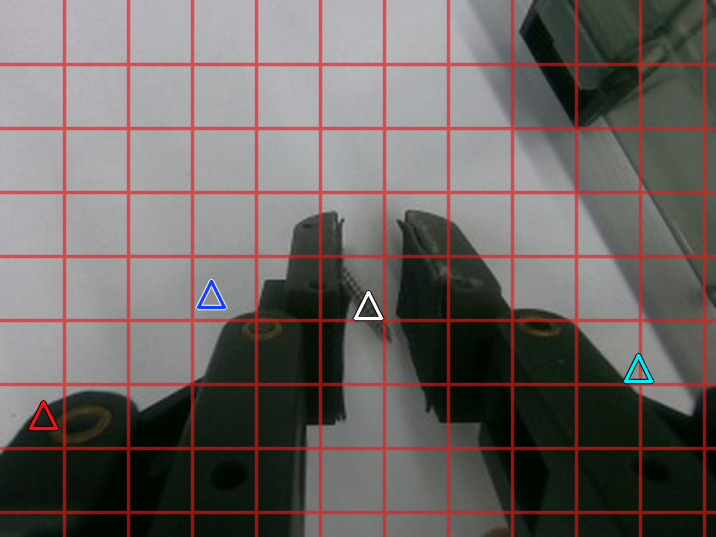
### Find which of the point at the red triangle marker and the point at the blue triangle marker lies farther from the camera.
point at the blue triangle marker

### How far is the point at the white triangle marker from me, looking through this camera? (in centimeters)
11.5

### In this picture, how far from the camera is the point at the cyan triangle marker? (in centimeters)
11.0

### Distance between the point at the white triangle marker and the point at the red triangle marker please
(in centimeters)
7.0

